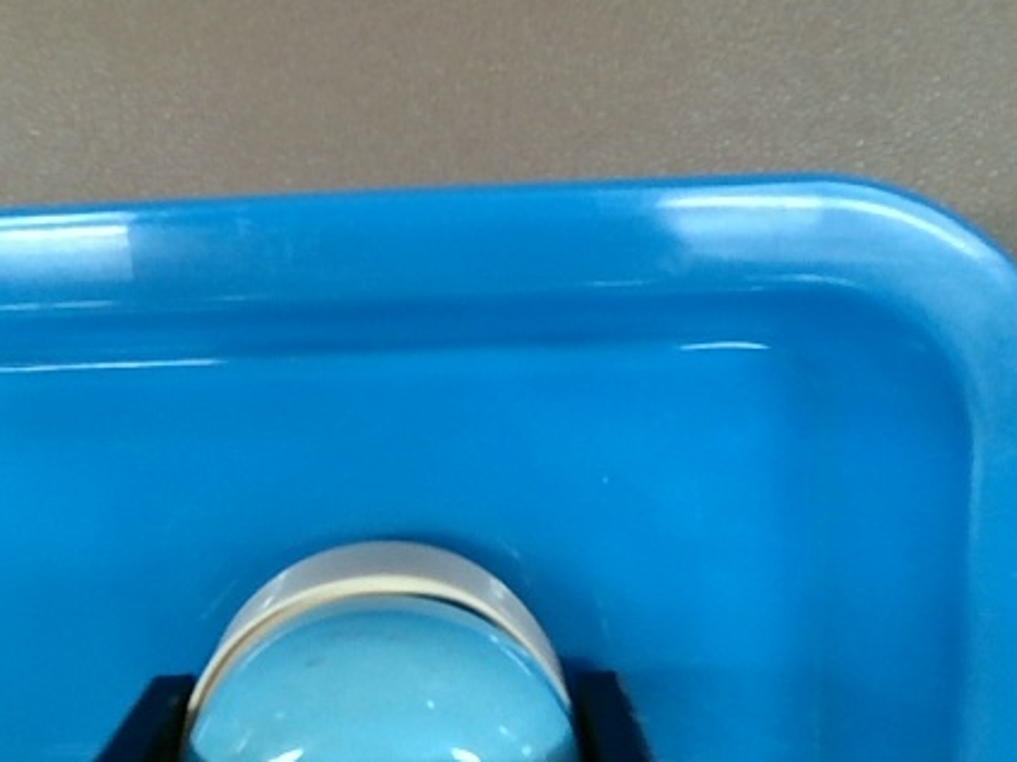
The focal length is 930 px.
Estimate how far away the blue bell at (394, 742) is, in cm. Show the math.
True size ≈ 5.4 cm
Edge pixels: (183, 742), (578, 742)
Size in pixels = 578 − 183 = 395 px
Distance from the camera = focal length × true size ÷ size in pixels = 930 × 5.4 ÷ 395 = 12.7 cm
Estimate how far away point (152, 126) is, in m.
0.153
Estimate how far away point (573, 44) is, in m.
0.147
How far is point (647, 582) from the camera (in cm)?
15.4
